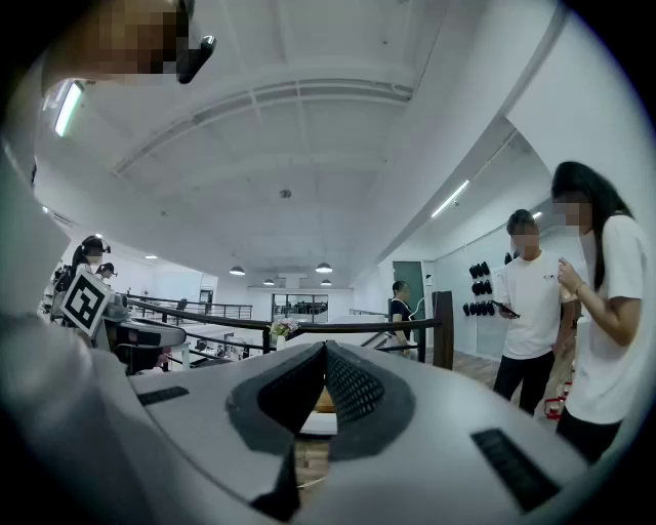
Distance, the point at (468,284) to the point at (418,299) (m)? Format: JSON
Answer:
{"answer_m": 1.32}
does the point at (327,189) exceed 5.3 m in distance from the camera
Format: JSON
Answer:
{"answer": false}
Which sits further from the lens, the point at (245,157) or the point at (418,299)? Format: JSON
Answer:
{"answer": "point at (418,299)"}
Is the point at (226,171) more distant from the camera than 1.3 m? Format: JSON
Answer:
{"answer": true}
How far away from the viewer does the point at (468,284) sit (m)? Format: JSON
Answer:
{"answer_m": 2.55}
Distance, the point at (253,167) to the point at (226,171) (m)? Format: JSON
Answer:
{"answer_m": 0.60}
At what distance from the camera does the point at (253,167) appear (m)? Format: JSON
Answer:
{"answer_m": 2.44}
